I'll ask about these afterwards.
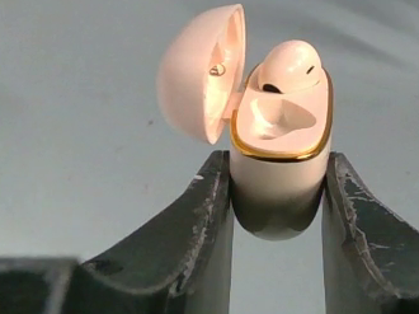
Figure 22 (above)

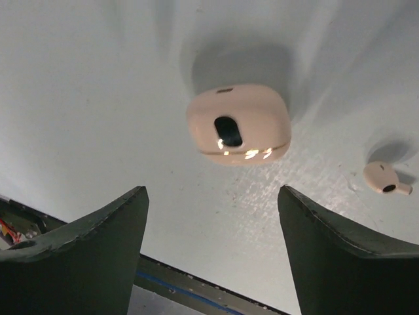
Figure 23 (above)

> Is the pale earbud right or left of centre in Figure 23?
Right.
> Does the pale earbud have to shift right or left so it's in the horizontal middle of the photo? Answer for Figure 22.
Left.
